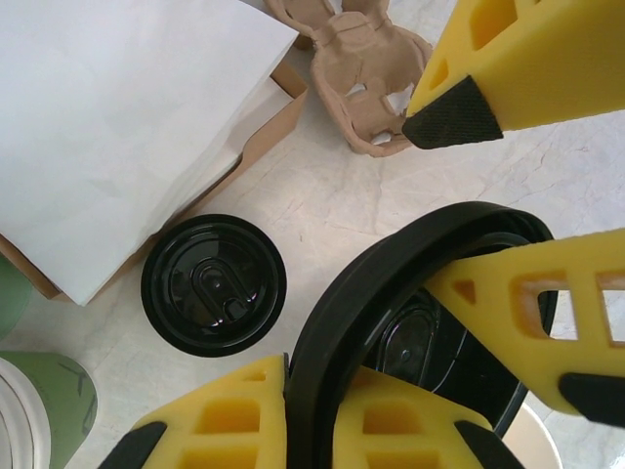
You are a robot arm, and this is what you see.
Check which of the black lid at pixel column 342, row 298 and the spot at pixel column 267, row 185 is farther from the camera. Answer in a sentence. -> For the black lid at pixel column 342, row 298 versus the spot at pixel column 267, row 185, the deeper object is the spot at pixel column 267, row 185.
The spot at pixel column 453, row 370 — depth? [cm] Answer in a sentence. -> The camera sees the spot at pixel column 453, row 370 at a depth of 12.1 cm.
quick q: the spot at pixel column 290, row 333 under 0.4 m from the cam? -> yes
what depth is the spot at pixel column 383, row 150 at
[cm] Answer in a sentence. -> From the viewpoint of this photo, the spot at pixel column 383, row 150 is 27.5 cm away.
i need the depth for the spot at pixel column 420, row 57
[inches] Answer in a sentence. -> The spot at pixel column 420, row 57 is at a depth of 12.0 in.
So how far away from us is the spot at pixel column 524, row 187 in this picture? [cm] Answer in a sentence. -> The z-distance from the camera to the spot at pixel column 524, row 187 is 34.7 cm.
